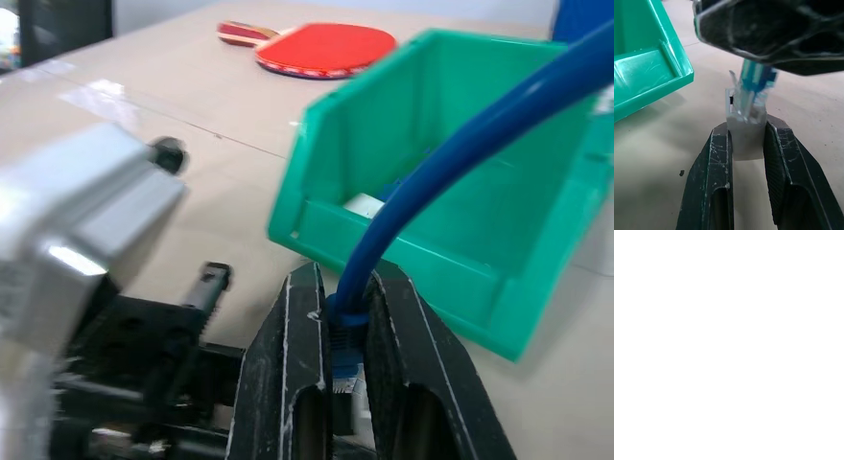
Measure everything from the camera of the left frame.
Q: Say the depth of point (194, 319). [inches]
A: 5.1 in
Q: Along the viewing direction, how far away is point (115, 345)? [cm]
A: 10.6 cm
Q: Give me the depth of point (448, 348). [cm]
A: 6.4 cm
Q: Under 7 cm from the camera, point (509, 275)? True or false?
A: false
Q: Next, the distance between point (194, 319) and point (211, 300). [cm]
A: 2.0 cm
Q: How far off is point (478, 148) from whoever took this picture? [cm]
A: 5.6 cm
